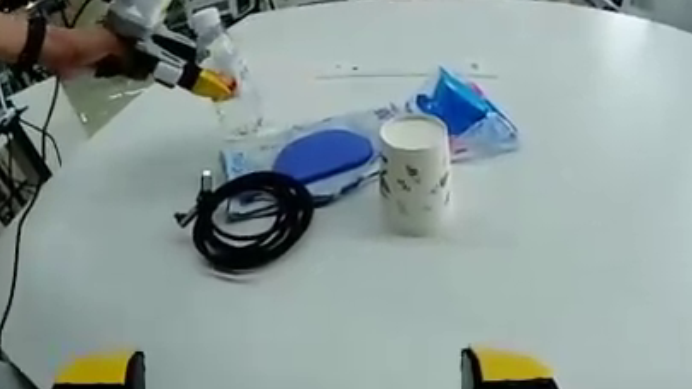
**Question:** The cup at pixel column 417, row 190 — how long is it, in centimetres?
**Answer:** 9.4 centimetres

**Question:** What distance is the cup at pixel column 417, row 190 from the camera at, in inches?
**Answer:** 10.4 inches

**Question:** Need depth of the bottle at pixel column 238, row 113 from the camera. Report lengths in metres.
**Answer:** 0.436 metres

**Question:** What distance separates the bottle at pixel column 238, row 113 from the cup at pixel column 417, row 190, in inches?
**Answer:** 10.3 inches

